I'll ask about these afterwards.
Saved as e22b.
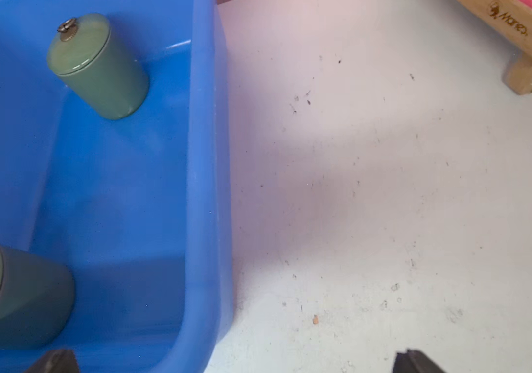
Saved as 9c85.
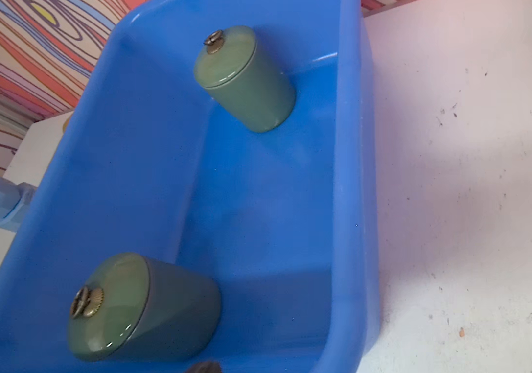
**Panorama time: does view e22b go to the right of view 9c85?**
Yes

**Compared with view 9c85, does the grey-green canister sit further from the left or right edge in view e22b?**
Right

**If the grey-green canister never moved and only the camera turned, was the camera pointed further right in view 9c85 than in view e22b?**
No

